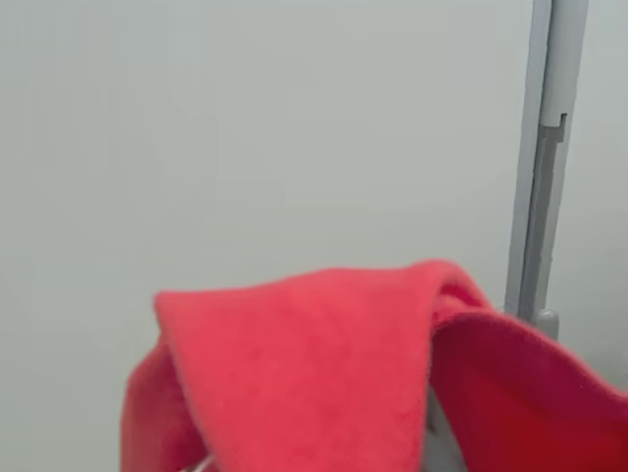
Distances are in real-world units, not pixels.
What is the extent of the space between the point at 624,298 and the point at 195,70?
687 mm

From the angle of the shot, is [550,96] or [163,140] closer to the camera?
[163,140]

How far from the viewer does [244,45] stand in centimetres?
58.4

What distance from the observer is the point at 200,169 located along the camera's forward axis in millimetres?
602

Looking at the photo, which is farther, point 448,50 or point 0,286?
point 448,50

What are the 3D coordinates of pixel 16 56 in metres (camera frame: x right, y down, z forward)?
(-0.224, -0.136, 0.519)

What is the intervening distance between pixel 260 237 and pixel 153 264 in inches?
4.11

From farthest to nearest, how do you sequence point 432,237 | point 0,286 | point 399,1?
point 432,237 > point 399,1 > point 0,286

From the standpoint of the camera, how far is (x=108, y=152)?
0.57 meters

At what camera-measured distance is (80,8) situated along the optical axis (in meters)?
0.53

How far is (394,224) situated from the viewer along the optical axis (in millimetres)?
704

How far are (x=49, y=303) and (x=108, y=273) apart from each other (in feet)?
0.18

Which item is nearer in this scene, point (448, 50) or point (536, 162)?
point (448, 50)

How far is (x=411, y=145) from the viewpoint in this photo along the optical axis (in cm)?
68.2

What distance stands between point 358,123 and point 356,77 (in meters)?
0.04

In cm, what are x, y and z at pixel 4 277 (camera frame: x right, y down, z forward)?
(-25.8, 3.6, 56.2)

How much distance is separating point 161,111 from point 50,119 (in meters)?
0.09

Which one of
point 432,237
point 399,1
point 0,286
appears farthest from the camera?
point 432,237

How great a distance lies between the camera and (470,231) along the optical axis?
75.0cm

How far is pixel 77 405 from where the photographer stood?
2.034 feet

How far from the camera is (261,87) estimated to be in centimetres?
60.2

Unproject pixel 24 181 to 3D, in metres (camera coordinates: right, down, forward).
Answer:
(-0.233, -0.043, 0.547)

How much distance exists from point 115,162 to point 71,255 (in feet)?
0.29
